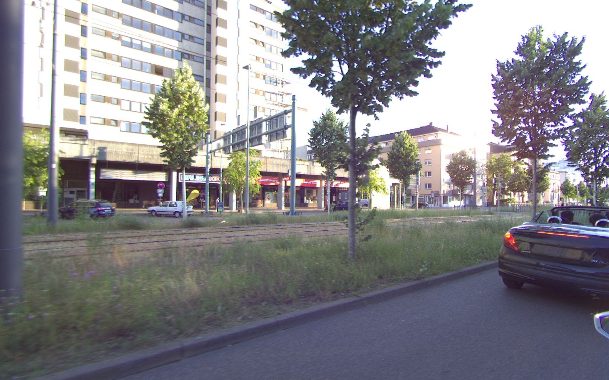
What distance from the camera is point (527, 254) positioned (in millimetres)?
4443

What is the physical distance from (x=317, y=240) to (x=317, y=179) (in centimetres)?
3878

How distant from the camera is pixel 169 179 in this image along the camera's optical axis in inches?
1368

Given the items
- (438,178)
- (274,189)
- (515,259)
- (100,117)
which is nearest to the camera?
(515,259)

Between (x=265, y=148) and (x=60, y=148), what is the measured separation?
31.3m

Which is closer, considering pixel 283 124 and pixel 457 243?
pixel 457 243

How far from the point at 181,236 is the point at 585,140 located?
857 inches

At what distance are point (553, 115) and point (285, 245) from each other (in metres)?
10.6

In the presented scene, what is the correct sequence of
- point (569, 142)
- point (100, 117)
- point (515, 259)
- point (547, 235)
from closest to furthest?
point (547, 235)
point (515, 259)
point (569, 142)
point (100, 117)

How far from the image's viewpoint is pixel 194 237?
9.50 meters

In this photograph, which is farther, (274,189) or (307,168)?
(274,189)

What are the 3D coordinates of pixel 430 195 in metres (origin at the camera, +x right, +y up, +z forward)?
(29.59, -0.70, 74.45)

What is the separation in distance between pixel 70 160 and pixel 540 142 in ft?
133

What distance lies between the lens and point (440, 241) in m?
8.41

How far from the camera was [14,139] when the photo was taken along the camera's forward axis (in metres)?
3.21

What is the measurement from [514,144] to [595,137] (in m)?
11.5

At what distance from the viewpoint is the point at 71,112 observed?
36.4 metres

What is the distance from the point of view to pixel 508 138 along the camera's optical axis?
497 inches

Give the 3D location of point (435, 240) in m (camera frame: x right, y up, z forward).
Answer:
(3.33, -1.19, 8.05)

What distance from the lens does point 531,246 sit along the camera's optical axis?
446 cm

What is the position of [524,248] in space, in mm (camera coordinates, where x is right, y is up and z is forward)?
(3172, -780, 4547)

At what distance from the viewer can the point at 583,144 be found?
58.0 ft

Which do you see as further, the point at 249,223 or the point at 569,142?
the point at 569,142
